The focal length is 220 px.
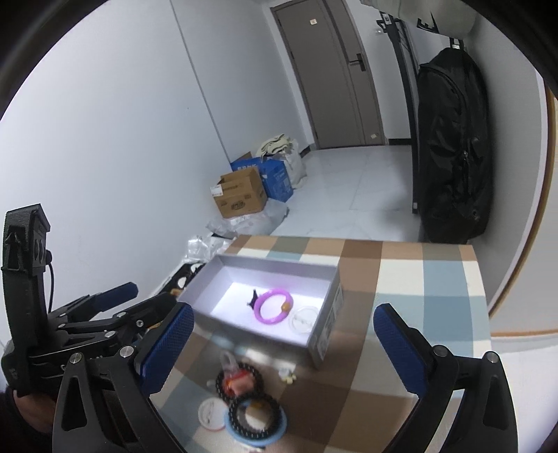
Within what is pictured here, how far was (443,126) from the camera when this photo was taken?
262 mm

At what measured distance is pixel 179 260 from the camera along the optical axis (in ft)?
3.55

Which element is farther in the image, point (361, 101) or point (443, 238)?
point (361, 101)

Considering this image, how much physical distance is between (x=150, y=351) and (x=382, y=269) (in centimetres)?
27.9

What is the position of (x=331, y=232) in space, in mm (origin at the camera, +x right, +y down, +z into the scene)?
(239, -50, 1077)

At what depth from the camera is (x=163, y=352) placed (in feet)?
0.22

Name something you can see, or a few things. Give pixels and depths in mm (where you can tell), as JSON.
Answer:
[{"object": "grey box", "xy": [327, 330], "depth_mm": 201}, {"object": "checked cloth", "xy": [435, 285], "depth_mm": 217}, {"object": "glossy purple plastic bangle", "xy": [273, 307]}]

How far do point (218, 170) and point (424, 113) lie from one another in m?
1.20

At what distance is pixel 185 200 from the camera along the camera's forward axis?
1087 millimetres

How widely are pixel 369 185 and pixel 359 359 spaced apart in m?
1.38

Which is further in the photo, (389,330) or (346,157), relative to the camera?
(346,157)

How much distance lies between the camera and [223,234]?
120.3cm

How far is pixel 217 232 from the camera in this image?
1.21m

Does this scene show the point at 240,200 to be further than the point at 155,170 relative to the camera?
Yes

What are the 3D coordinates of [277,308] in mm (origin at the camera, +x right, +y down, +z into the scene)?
(-10, 86, 270)

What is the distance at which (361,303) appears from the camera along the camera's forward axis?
0.24 m

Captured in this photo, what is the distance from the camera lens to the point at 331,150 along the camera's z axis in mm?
2307

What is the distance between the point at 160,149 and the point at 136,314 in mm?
1094
